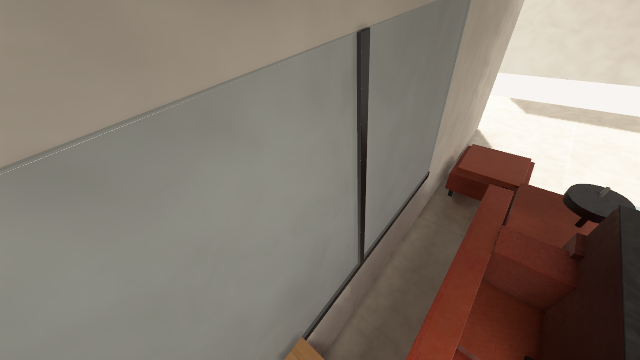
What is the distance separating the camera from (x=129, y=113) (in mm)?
471

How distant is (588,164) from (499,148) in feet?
3.90

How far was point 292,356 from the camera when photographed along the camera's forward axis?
4.825 ft

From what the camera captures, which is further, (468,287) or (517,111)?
(517,111)

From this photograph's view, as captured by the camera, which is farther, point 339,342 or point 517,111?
point 517,111

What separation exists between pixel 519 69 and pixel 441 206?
19.904 feet

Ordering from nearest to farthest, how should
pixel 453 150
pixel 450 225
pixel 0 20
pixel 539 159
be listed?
pixel 0 20, pixel 450 225, pixel 453 150, pixel 539 159

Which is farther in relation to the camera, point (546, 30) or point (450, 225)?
point (546, 30)

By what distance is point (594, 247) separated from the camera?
1.55 m

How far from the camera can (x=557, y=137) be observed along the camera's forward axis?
14.329 ft

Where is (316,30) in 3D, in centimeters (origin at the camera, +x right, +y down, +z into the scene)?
(-1.1, -47.6, 75.3)

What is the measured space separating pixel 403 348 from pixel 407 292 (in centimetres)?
54.1

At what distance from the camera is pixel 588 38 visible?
18.170ft

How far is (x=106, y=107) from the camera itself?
442mm

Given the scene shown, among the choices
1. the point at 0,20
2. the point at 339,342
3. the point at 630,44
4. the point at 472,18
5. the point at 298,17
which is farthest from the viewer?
the point at 630,44

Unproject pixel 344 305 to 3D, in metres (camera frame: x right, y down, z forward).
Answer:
(0.225, 1.152, 2.169)

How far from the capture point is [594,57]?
5.64 metres

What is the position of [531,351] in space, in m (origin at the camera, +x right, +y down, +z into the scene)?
(1.457, 1.182, 1.629)

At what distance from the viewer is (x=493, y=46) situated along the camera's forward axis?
3013mm

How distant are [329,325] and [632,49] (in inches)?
338.49

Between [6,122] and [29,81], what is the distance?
0.07 metres

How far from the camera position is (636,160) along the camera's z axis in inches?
146.40

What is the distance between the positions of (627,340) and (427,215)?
2366 millimetres
